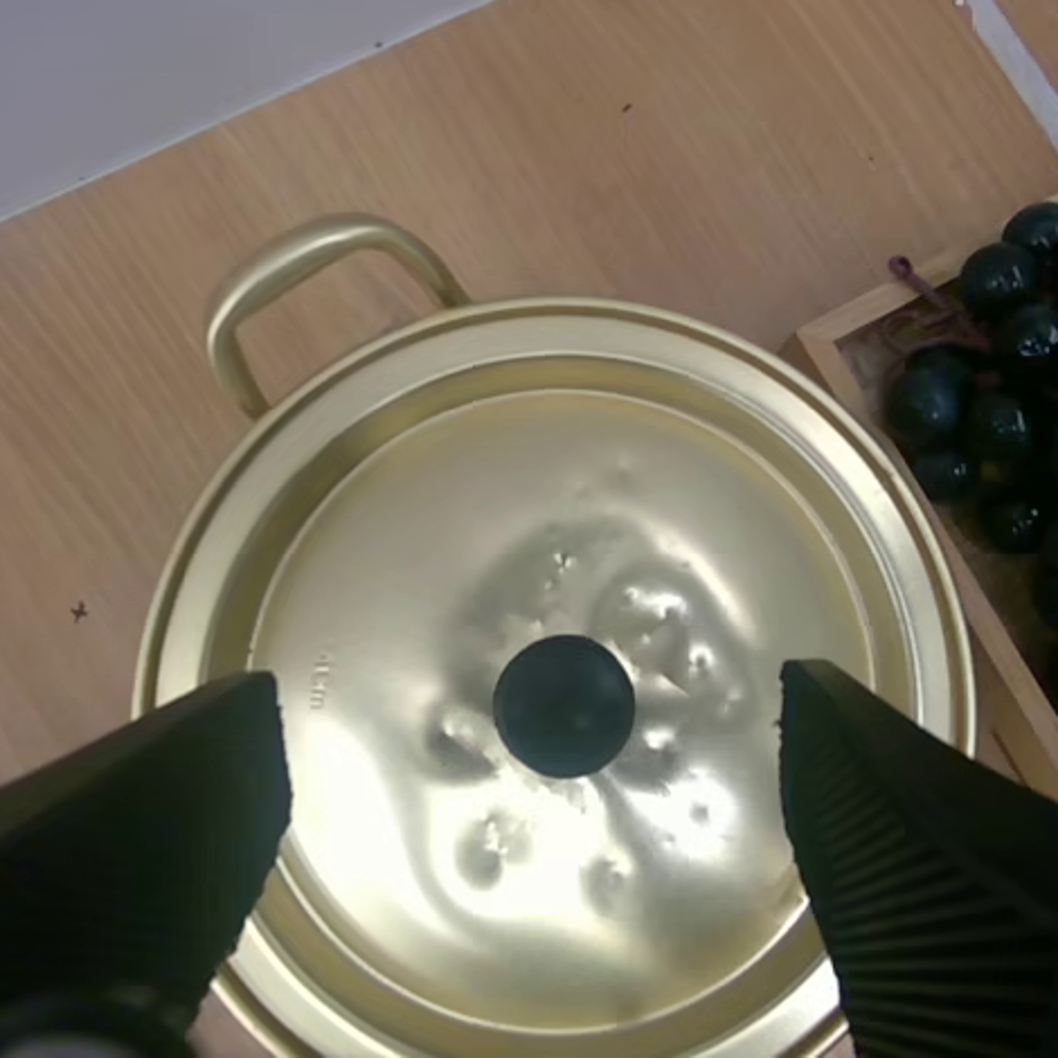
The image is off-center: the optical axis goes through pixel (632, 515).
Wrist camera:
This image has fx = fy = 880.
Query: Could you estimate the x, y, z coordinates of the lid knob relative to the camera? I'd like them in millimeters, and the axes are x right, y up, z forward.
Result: -12, -33, 153
